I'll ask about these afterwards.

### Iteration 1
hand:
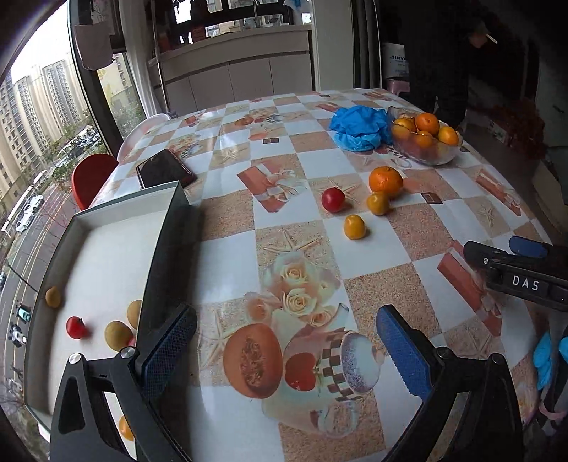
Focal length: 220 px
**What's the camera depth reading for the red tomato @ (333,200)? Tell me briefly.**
Maybe 195 millimeters.

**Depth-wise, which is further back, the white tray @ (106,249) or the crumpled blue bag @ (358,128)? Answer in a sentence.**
The crumpled blue bag is farther.

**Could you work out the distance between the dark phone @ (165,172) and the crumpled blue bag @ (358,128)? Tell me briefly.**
Somewhere around 294 millimeters.


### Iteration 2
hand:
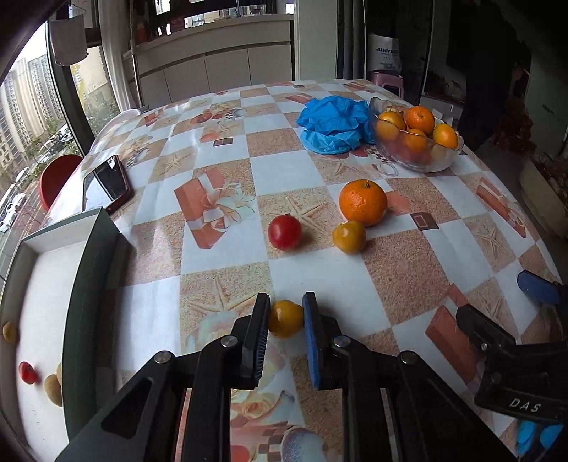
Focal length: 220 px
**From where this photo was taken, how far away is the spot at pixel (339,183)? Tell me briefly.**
195 millimeters.

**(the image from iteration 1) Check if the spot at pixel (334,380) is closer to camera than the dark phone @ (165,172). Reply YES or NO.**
YES

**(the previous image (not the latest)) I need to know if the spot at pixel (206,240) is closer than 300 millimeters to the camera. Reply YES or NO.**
YES

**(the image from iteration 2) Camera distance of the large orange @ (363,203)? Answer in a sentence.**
It's roughly 143 millimeters from the lens.

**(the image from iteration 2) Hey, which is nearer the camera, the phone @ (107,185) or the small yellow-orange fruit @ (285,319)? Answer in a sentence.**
The small yellow-orange fruit is nearer.

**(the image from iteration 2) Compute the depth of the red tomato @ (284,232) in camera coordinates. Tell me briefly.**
Somewhere near 139 millimeters.

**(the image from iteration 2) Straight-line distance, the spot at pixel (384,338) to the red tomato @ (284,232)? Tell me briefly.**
Estimated: 91 millimeters.

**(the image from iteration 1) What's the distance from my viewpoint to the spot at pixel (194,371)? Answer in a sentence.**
It's about 126 millimeters away.

